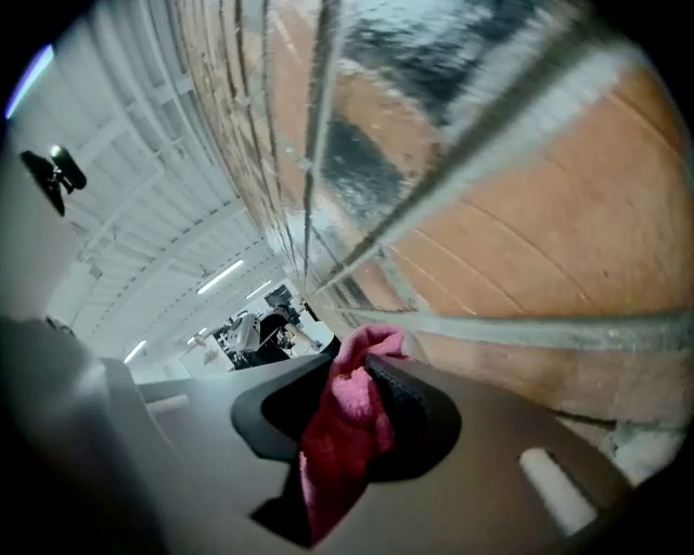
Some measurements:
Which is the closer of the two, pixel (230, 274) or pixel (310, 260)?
pixel (310, 260)
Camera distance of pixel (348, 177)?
2.8 inches
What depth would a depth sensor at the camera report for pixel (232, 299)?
164.2 inches
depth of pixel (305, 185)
4.5 inches
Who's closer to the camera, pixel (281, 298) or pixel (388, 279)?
pixel (388, 279)
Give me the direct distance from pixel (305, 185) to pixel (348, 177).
2.3 inches
